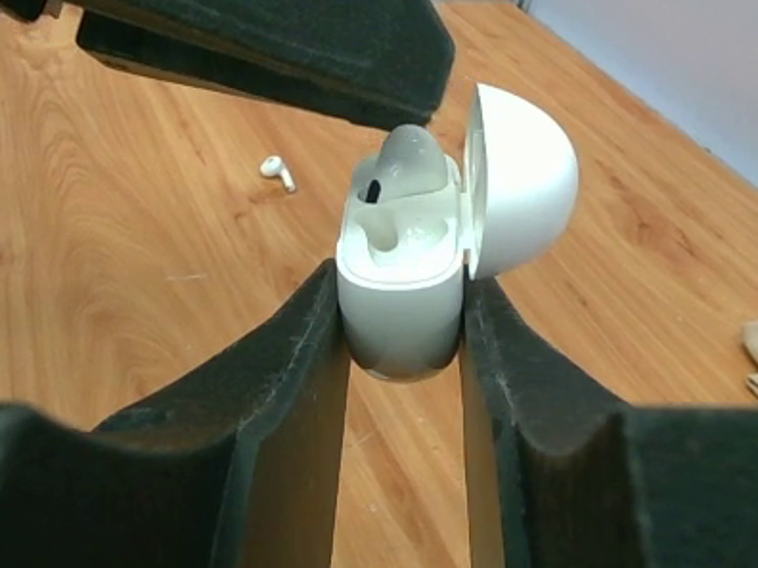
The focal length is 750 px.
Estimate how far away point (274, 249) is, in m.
0.463
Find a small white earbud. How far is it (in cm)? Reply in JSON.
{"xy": [272, 169], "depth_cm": 52.0}
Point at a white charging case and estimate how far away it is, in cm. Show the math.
Position in the image: (408, 249)
Endpoints: (346, 330), (539, 108)
Apparent size = √((539 - 346)² + (330 - 108)²) = 294 px
Real size ≈ 4.9 cm
Distance = focal length · real size / apparent size = 750 · 4.9 / 294 = 12.5 cm
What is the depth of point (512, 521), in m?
0.064
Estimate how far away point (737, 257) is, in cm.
57.1
